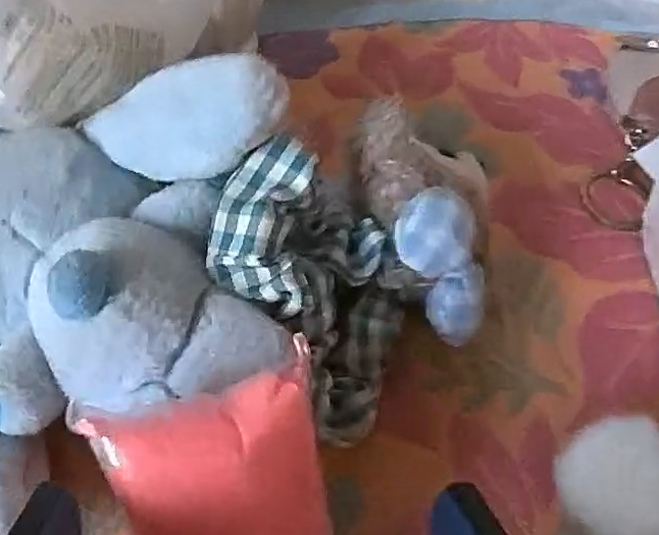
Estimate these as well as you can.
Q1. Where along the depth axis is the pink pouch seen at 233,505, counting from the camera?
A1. 4.3in

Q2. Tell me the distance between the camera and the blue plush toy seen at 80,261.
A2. 5.1in

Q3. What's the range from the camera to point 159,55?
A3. 6.8in

